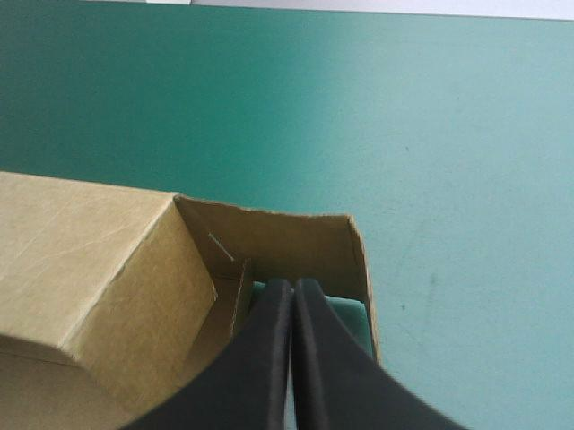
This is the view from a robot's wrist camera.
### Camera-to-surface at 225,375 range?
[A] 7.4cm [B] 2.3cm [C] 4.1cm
A

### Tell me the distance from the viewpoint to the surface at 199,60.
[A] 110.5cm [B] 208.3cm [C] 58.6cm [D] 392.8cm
C

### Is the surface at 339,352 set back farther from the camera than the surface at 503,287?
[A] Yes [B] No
B

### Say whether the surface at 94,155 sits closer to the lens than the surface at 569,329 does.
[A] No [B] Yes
A

